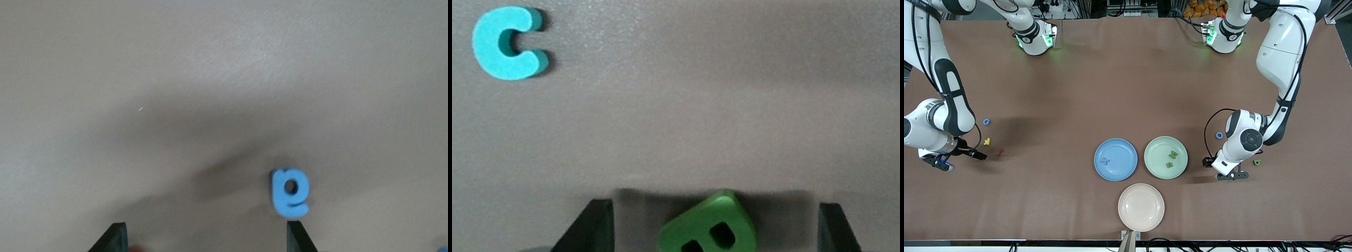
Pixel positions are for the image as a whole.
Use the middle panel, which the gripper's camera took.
The side-to-side move that centers the gripper on the blue letter seen at (511,43) is 7 cm to the left.
The gripper, to aim squarely at the blue letter seen at (511,43), must move in the image up.
